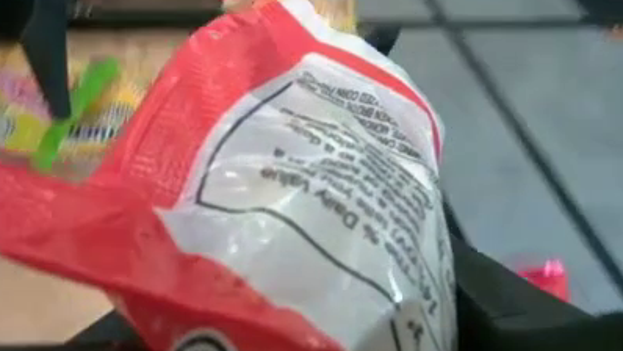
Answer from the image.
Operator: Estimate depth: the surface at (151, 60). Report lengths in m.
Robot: 0.482 m
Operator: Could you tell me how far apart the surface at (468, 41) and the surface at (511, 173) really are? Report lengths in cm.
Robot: 67.0 cm
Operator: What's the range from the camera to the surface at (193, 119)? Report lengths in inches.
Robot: 3.0 in
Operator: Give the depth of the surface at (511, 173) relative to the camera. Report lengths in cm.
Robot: 188.6 cm
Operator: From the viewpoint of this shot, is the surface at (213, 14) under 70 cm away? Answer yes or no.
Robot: yes
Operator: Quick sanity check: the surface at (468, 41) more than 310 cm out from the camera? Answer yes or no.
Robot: no
